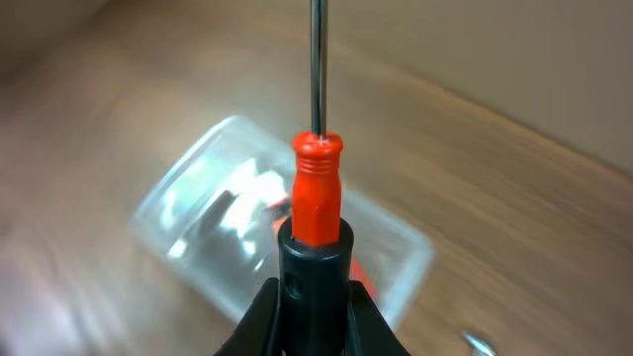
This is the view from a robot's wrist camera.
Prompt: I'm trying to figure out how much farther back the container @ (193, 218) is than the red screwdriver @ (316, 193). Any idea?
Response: roughly 40.5 centimeters

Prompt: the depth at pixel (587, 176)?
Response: roughly 46.2 centimeters

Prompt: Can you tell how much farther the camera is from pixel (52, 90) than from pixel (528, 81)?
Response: roughly 15.2 centimeters

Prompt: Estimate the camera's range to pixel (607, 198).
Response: roughly 44.7 centimeters

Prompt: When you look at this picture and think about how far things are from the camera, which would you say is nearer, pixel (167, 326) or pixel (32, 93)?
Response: pixel (167, 326)

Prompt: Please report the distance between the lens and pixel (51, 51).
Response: roughly 65.2 centimeters

